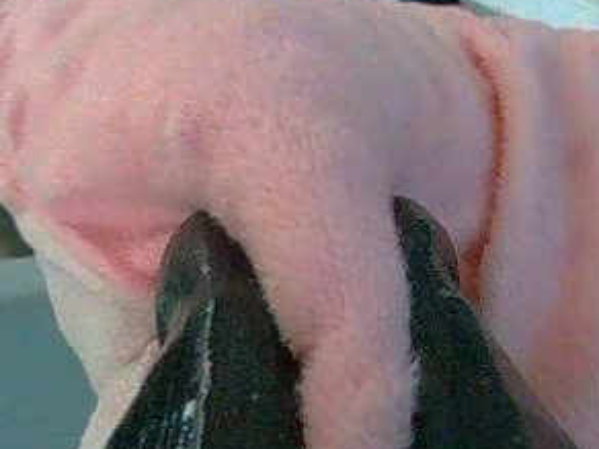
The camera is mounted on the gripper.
For the point at column 563, row 140 and the point at column 214, row 423, how much farther from the camera is the first in centimeters?
about 6.0 cm
For the point at column 269, row 17 and the point at column 312, row 257, how much farther from the camera is the first in centimeters?
about 2.2 cm
Compute the depth of the point at column 165, row 7 in camera coordinates. In centimeters, please.
about 10.6 cm
